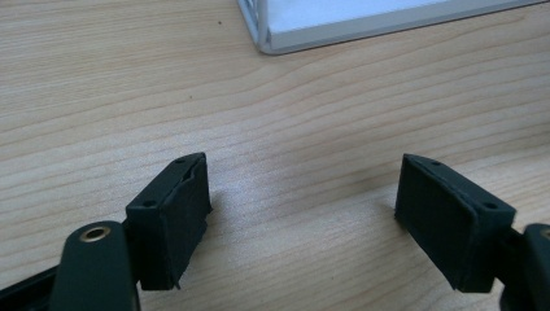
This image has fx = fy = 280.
1. What distance is there between point (295, 266) and point (378, 245)? Use inches. Tell me briefly.
Straight-line distance, point (295, 266) to point (378, 245): 1.2 inches.
2. What distance is there between point (152, 52) and point (222, 83)? Use inches. Tell me briefly.
Straight-line distance, point (152, 52) to point (222, 83): 1.8 inches.
3. What distance is there between point (496, 160) and the wooden counter near (292, 97)? Use inches. Tell me briefly.
Straight-line distance, point (496, 160) to the wooden counter near (292, 97): 3.6 inches.
4. What distance is there between point (95, 91) and point (445, 125)? Use inches. Tell me briefly.
Straight-line distance, point (95, 91) to point (445, 125): 6.5 inches.
5. Work out how far the wooden counter near (292, 97) is from the camera's viewpoint. Use inches. Tell me briefly.
The z-distance from the camera to the wooden counter near (292, 97) is 5.2 inches.
6. Hey, which is nearer the camera, point (378, 245) or point (95, 91)? Tell me briefly.
Of the two, point (378, 245) and point (95, 91), the one nearest the camera is point (378, 245).
7. Quick one: point (152, 52) nearer the lens than point (295, 266)?
No
